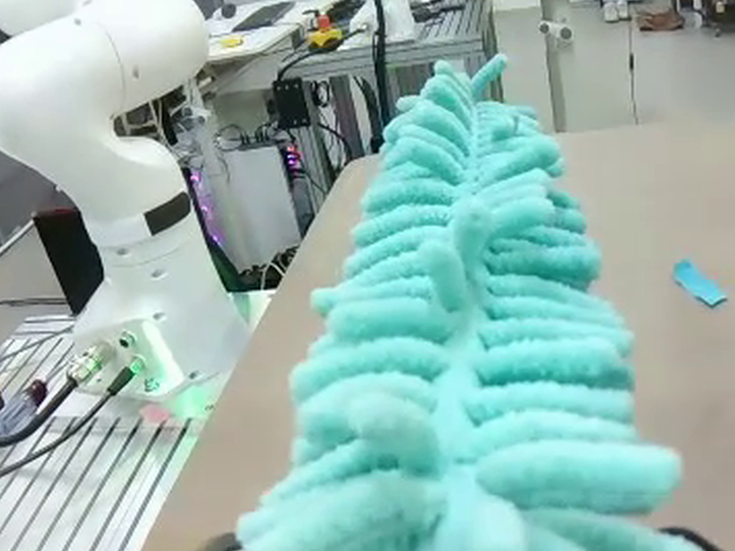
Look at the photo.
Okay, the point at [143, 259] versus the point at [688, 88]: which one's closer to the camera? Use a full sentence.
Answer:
Between the point at [143, 259] and the point at [688, 88], the one more in the foreground is the point at [143, 259].
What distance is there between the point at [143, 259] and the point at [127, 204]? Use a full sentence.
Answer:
The segment joining the point at [143, 259] and the point at [127, 204] has a length of 0.062 meters.
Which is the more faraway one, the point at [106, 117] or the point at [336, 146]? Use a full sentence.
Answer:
Seen from the camera, of the point at [106, 117] and the point at [336, 146] the further one is the point at [336, 146].
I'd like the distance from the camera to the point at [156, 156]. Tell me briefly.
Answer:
The point at [156, 156] is at a depth of 0.713 meters.
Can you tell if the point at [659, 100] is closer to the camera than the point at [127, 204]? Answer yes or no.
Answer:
no
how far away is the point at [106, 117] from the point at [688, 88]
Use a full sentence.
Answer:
distance from the point at [688, 88] to the point at [106, 117] is roughly 3.516 meters
